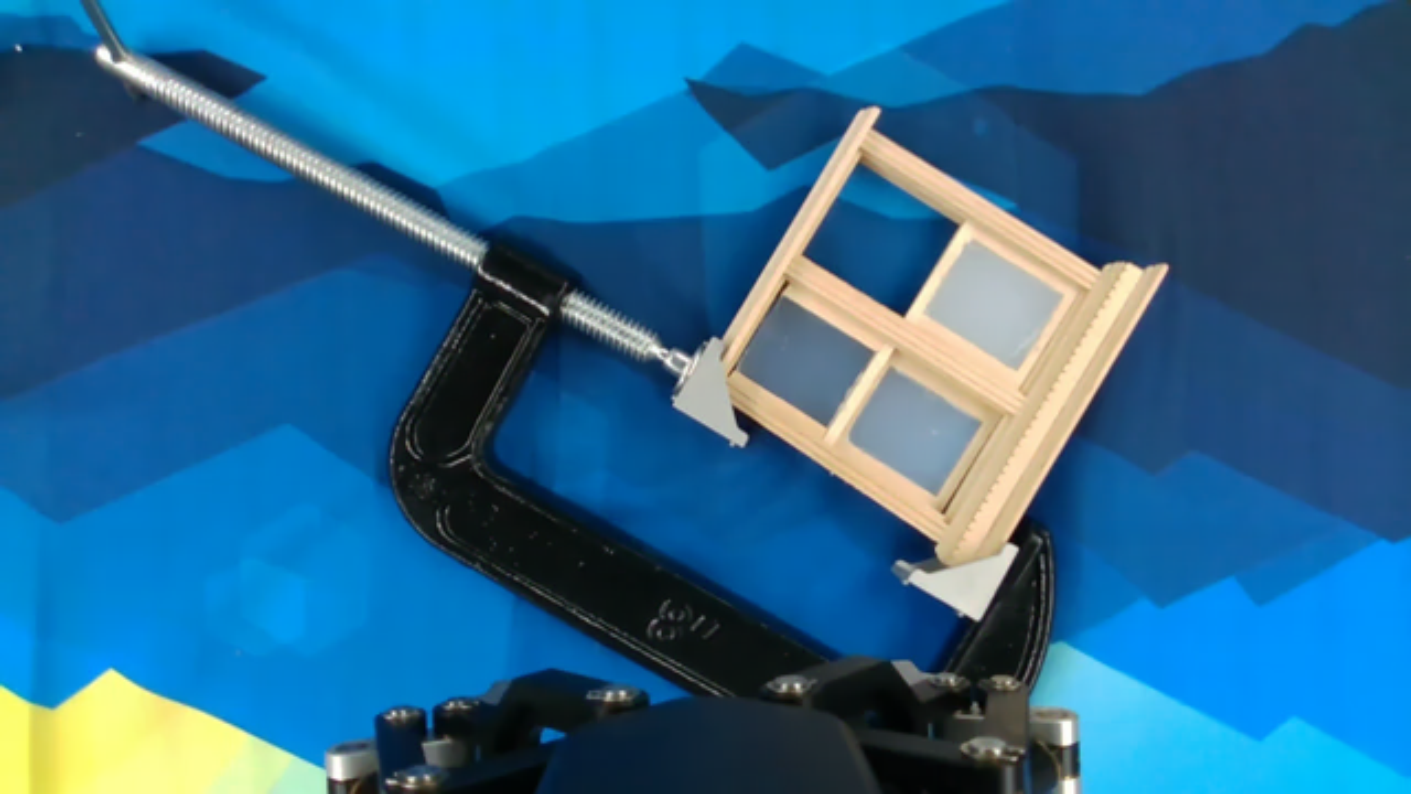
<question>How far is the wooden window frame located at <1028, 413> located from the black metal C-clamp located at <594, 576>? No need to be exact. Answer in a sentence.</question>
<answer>In the real scene, the wooden window frame located at <1028, 413> and the black metal C-clamp located at <594, 576> are separated by 20 centimetres, point to point.</answer>
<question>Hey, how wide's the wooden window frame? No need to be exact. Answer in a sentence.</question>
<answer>The width of the wooden window frame is 15 centimetres.</answer>
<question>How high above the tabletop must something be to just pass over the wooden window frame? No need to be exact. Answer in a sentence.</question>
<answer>The top of the wooden window frame is 3 centimetres above the tabletop.</answer>
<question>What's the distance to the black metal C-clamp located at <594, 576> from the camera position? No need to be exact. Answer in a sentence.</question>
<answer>The black metal C-clamp located at <594, 576> has a depth from the camera of 44 centimetres.</answer>
